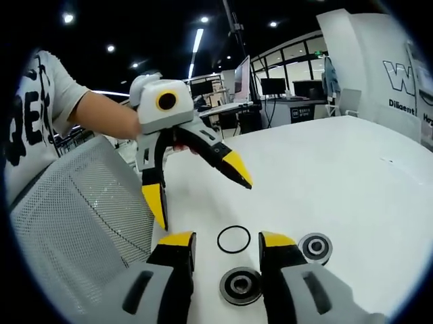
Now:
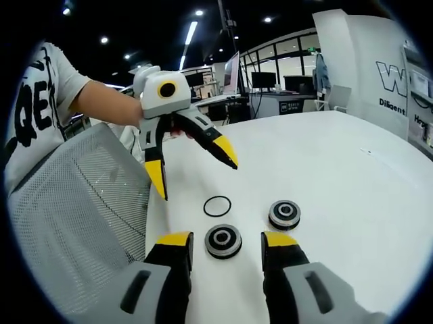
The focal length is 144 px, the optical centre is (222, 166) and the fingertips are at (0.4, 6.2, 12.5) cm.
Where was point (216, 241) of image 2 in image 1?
[234, 290]
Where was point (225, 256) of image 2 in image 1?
[243, 304]
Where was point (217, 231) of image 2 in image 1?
[235, 277]
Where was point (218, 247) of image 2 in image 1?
[237, 296]
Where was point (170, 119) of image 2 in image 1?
[172, 133]
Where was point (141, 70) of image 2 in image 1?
[138, 79]
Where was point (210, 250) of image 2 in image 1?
[226, 298]
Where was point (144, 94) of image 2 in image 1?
[141, 106]
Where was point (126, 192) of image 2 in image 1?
[128, 214]
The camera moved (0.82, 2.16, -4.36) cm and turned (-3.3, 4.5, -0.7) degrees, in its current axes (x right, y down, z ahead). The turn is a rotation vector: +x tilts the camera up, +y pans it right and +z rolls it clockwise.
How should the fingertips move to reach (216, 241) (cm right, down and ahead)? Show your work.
In image 1: (234, 290)
Lens distortion: too large to triangulate
Depth by eye ≈ 14.2 cm
Right of the camera ≈ -0.7 cm
Down from the camera ≈ 8.3 cm
From the fingertips = (right, down, depth) − fingertips = (-0.7, 8.3, 14.2) − (0.4, 6.2, 12.5) = (-1.1, 2.1, 1.7) cm
Between the fingers? no
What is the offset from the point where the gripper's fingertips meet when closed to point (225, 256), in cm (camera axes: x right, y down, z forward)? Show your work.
In image 1: (243, 304)
Lens distortion: too large to triangulate
Depth by eye ≈ 13.4 cm
Right of the camera ≈ 0.3 cm
Down from the camera ≈ 9.9 cm
From the fingertips = (right, down, depth) − fingertips = (0.3, 9.9, 13.4) − (0.4, 6.2, 12.5) = (-0.1, 3.7, 0.9) cm
Between the fingers? no
